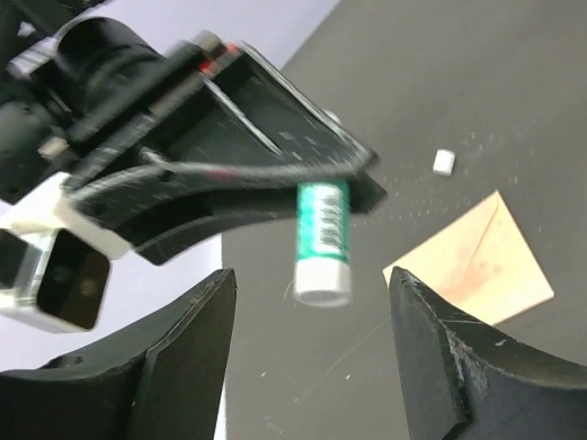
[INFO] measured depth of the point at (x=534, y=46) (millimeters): 427
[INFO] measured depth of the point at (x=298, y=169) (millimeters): 168
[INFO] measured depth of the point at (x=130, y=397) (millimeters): 72
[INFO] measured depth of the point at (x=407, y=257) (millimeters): 494
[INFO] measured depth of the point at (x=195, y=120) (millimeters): 194
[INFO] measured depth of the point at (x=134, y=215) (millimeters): 211
